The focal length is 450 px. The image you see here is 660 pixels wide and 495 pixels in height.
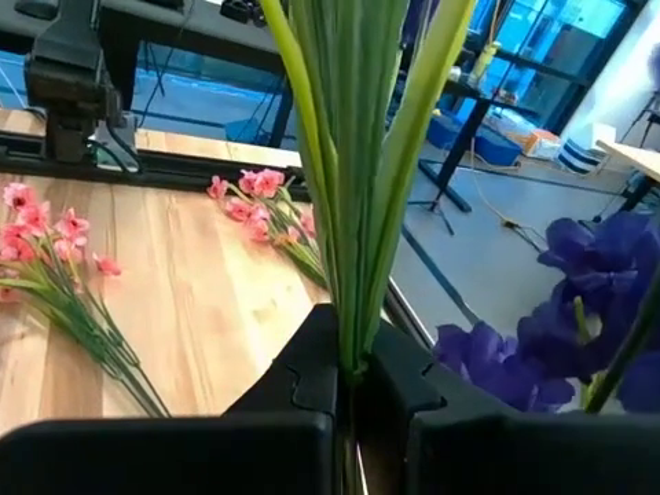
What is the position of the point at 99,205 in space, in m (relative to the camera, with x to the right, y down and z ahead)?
(-0.282, -0.051, 0.530)

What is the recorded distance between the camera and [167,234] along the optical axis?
532 millimetres

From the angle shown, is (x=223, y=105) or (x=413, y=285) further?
(x=223, y=105)

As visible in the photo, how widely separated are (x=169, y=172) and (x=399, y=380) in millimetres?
616

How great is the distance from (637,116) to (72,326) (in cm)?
564.7

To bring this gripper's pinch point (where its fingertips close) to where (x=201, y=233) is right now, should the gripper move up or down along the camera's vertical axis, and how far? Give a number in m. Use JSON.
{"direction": "up", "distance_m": 0.037}

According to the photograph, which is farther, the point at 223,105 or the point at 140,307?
the point at 223,105

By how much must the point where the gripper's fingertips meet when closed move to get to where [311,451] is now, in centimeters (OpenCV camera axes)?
(-0.6, -0.3, -7.5)

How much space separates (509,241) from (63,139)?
294.1 cm

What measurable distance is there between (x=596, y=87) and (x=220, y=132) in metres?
4.126

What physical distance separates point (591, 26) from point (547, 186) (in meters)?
1.704

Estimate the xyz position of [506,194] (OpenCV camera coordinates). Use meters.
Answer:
(1.434, -0.431, 3.718)

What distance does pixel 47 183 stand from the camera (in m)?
0.530

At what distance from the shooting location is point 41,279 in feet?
1.276

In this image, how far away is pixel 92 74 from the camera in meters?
0.493

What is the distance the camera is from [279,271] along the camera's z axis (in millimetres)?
551

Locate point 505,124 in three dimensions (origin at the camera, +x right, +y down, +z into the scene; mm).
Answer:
(1721, -1213, 4490)

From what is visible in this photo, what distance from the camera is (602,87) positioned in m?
4.783

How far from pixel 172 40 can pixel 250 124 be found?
213.7 centimetres

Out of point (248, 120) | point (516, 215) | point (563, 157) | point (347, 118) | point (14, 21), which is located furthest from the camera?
point (563, 157)

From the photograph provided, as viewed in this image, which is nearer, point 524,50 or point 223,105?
point 223,105

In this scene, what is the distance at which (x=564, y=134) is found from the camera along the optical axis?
5.072 meters

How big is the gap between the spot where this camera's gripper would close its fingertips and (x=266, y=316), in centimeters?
38.0

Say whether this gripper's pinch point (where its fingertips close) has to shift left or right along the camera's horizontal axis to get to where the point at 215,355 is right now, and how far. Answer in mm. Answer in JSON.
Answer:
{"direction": "left", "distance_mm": 113}

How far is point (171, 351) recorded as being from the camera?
399 millimetres

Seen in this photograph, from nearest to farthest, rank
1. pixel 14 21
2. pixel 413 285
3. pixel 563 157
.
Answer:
pixel 14 21, pixel 413 285, pixel 563 157

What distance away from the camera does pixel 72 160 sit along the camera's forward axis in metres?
0.546
